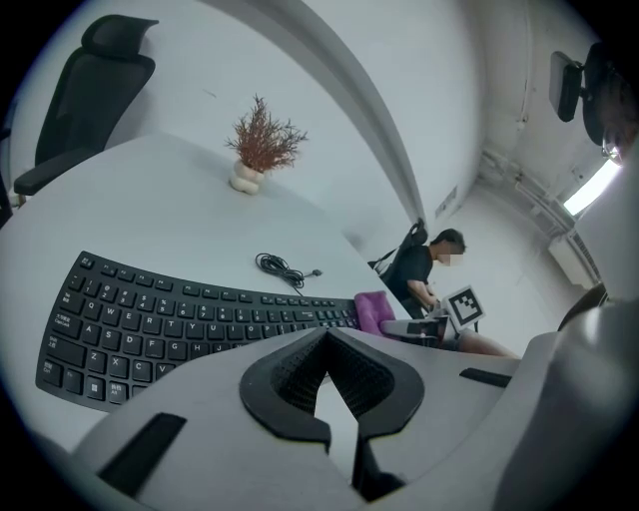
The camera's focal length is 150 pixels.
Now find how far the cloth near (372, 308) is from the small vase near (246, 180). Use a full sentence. The cloth near (372, 308) lies at a distance from the small vase near (246, 180) of about 49.4 centimetres.
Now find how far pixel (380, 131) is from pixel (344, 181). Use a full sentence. Pixel (380, 131) lies at a distance from pixel (344, 181) of about 46.6 centimetres.
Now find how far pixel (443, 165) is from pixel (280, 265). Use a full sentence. Pixel (443, 165) lies at a distance from pixel (280, 265) of about 201.2 centimetres.
